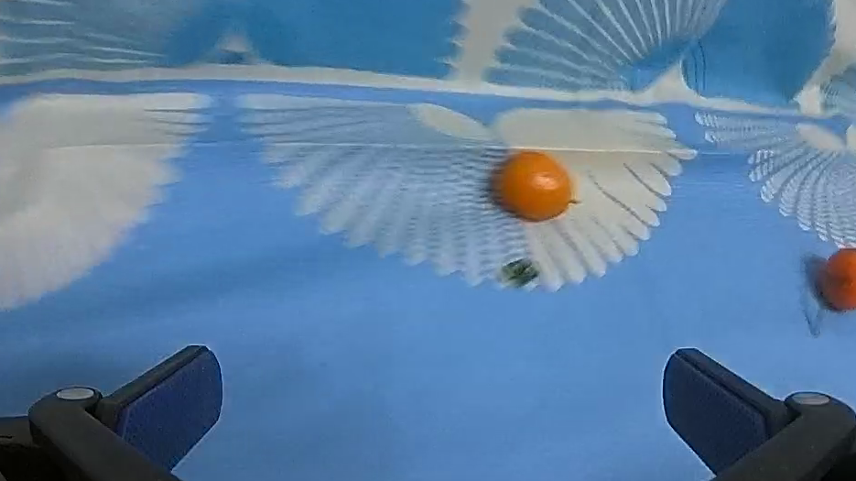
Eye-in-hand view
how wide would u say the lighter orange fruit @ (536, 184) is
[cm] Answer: 4.7 cm
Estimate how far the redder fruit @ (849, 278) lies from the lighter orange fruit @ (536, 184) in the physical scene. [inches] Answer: 8.3 in
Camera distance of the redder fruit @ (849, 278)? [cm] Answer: 37.1 cm
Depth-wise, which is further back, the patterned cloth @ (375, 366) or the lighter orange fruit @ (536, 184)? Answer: the lighter orange fruit
